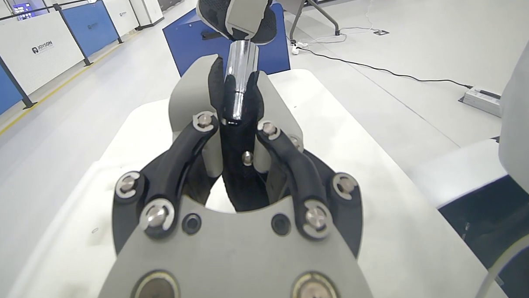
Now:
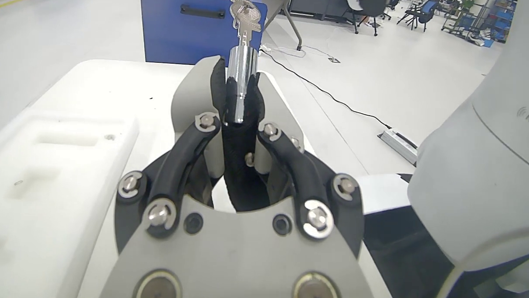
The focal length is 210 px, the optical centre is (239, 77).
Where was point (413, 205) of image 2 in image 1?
[510, 174]
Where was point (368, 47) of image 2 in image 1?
[415, 5]
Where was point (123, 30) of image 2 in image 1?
[168, 70]
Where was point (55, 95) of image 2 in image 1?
[116, 144]
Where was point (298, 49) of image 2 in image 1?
[337, 33]
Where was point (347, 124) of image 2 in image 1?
[418, 97]
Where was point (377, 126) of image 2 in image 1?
[455, 90]
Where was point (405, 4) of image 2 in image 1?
out of view
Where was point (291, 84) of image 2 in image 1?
[340, 72]
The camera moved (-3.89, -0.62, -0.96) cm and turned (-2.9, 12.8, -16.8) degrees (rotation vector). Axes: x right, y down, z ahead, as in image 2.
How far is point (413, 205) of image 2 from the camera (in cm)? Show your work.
Same point in image 1: (510, 174)
Lens distortion: too large to triangulate
Estimated depth ≈ 33.4 cm
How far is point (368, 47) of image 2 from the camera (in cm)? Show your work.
Same point in image 1: (415, 5)
Lens distortion: too large to triangulate
Estimated depth ≈ 334.0 cm
